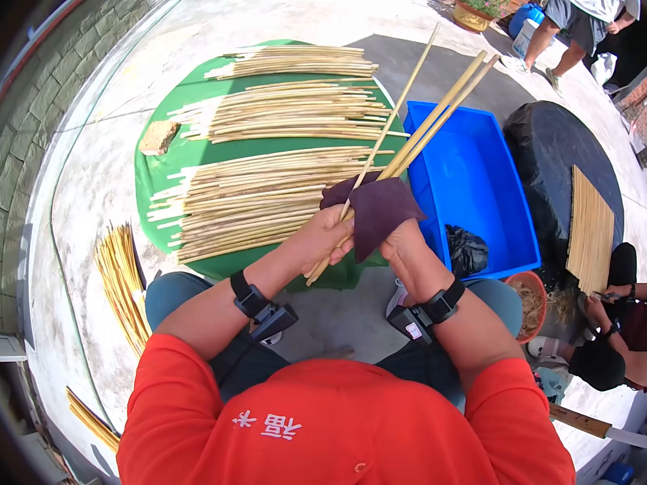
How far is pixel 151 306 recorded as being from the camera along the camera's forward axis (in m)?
0.32

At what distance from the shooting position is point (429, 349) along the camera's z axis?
0.33m

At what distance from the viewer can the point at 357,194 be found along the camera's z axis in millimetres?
325

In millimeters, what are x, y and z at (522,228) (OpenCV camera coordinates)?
(689, -49, 663)

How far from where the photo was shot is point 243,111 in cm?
63.1

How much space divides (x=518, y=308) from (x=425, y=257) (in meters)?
0.20

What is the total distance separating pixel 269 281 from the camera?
0.31 meters

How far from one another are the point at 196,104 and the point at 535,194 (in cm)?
121.3

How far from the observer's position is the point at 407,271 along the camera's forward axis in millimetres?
308

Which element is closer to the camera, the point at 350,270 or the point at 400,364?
the point at 400,364

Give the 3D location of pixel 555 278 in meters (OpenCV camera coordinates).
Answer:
(1.009, 0.165, 0.727)

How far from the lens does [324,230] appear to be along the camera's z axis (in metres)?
0.33

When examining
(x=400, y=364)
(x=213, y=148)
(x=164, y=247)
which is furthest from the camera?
(x=213, y=148)

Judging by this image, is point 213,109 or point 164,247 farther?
point 213,109

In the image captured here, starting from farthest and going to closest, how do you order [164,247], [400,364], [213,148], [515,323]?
[213,148], [164,247], [400,364], [515,323]

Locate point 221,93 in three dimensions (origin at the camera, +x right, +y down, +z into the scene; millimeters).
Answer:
(-358, -500, 683)

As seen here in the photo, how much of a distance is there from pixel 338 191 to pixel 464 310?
0.24m

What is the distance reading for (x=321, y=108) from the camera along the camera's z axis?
2.129ft

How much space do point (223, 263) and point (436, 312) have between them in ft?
1.62

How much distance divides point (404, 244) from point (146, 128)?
2.989 ft

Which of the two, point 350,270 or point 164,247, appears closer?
point 164,247

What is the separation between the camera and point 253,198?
22.42 inches

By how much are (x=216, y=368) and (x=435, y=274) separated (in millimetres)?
335
